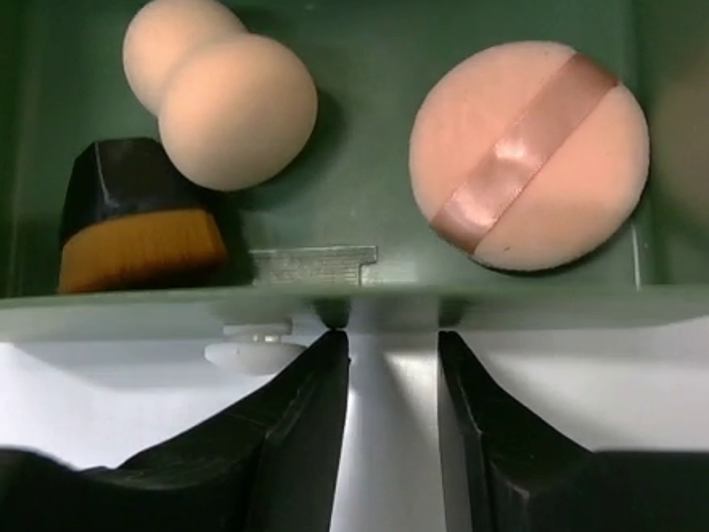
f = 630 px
Estimate the distance between the camera and the point at column 272, row 60. Answer in a sentence.
Answer: It's about 14.9 cm away.
Which one is farther, camera-wise: the point at column 74, row 100 or the point at column 217, row 317? Answer in a sentence.
Answer: My answer is the point at column 74, row 100.
Estimate the distance that separates the point at column 396, row 82 and the point at column 272, row 60. Tell me briefly.
Answer: roughly 3.9 cm
